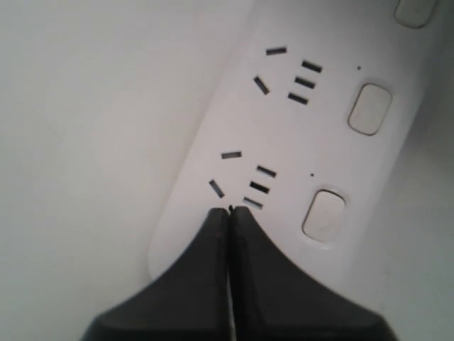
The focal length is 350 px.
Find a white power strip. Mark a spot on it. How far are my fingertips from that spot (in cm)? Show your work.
Where the fingertips would meet: at (230, 248), depth ≈ 12.0 cm
White power strip: at (341, 46), depth ≈ 12.3 cm
Forward = object depth − fingertip depth = 12.3 − 12.0 = 0.3 cm
Right of the fingertips ≈ 3.9 cm
Down from the fingertips ≈ -7.0 cm
Distance = √(forward² + right² + down²) = √(0.3² + 3.9² + (-7.0)²) = 8.0 cm
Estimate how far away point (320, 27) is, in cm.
12.3
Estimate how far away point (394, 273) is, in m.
0.143
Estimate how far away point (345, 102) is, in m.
0.122
